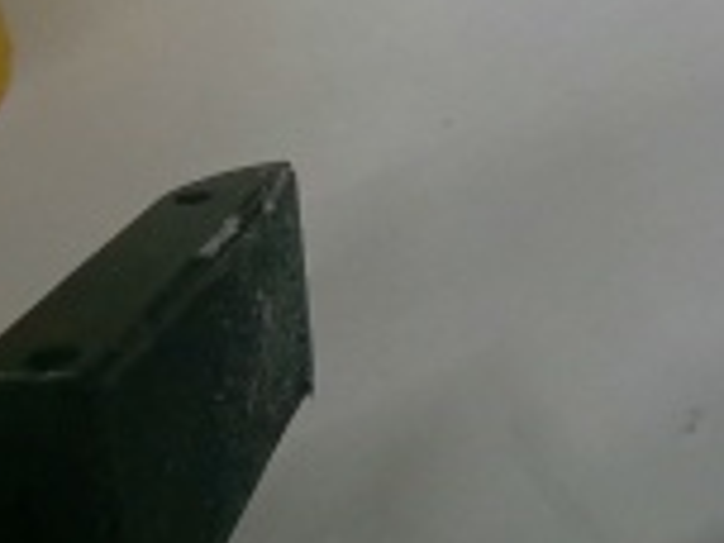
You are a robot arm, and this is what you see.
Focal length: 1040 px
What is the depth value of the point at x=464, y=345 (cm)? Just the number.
12.7
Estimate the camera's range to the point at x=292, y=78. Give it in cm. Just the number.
14.4
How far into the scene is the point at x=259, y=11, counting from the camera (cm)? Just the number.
15.0
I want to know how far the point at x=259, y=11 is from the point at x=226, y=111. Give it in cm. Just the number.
1.7
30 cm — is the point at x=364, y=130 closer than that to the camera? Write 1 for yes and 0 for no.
1
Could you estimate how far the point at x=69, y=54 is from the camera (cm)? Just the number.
14.9
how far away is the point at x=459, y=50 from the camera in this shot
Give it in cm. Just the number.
14.5
